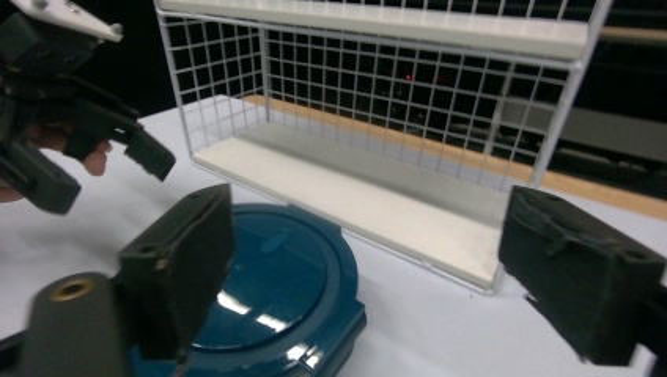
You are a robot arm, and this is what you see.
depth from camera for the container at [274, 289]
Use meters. About 0.201 meters from the camera.
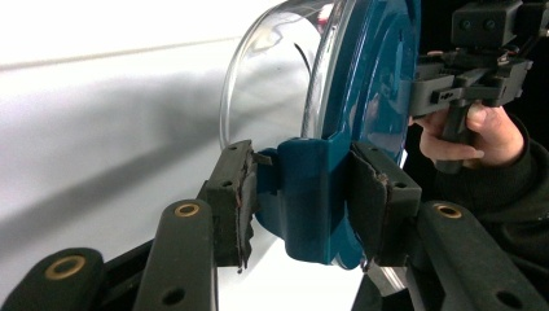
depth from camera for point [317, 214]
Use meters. About 0.094 meters from the camera.
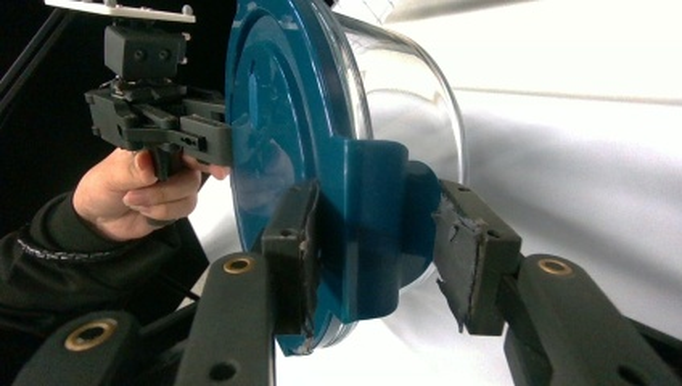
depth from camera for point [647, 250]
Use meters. About 0.152 meters from the camera.
